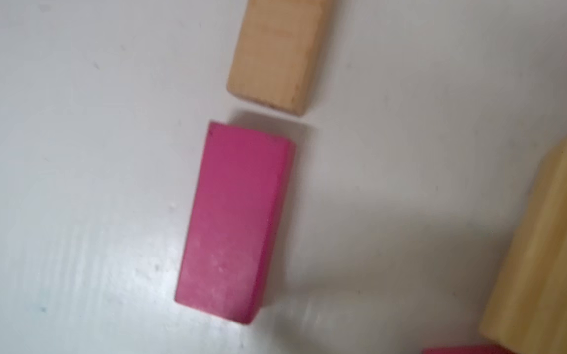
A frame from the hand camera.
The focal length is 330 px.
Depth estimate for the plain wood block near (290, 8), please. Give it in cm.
11.2 cm
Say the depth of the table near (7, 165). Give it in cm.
14.1 cm
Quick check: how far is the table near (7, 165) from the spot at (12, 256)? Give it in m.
0.037 m
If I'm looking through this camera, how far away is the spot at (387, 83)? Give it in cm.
12.2 cm
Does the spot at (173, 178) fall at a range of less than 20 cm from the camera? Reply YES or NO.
YES
